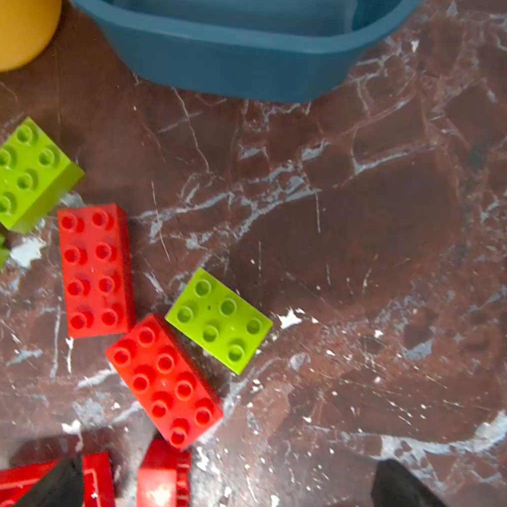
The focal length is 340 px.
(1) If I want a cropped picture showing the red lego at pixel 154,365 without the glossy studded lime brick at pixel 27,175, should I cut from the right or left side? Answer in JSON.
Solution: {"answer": "left"}
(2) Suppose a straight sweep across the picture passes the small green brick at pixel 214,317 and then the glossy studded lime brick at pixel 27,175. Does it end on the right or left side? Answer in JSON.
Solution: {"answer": "left"}
